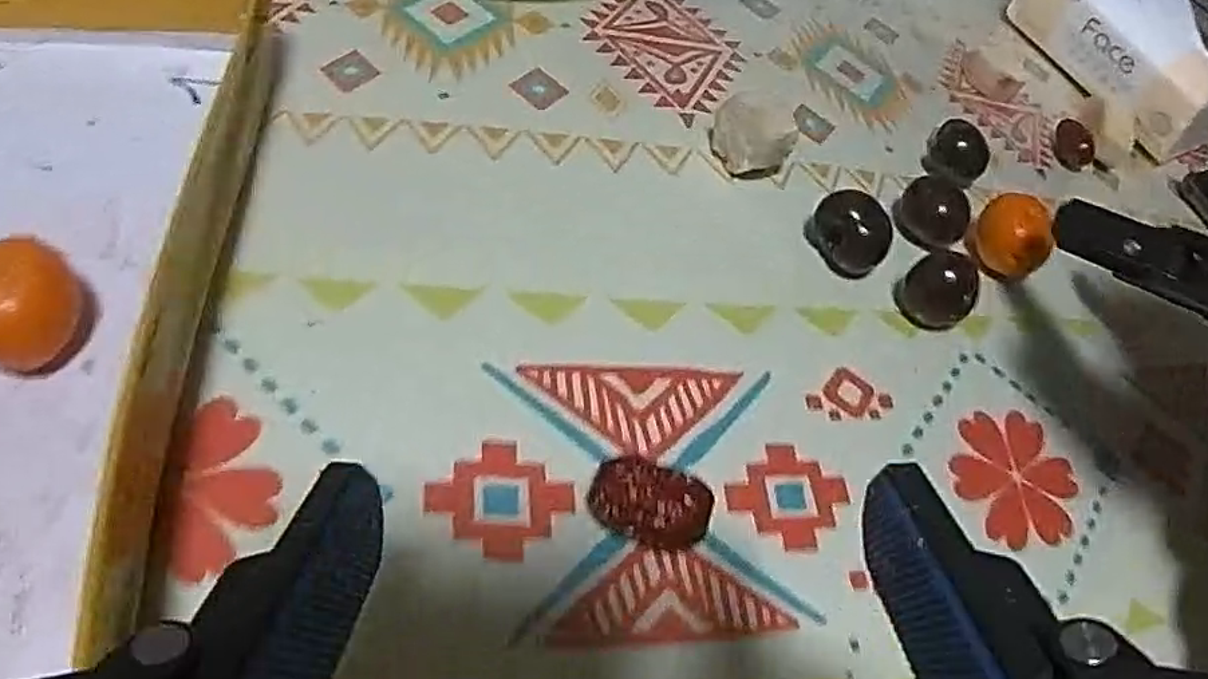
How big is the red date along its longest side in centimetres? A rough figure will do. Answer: 3 centimeters
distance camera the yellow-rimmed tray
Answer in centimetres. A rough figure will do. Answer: 19 centimeters
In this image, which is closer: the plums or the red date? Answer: the red date
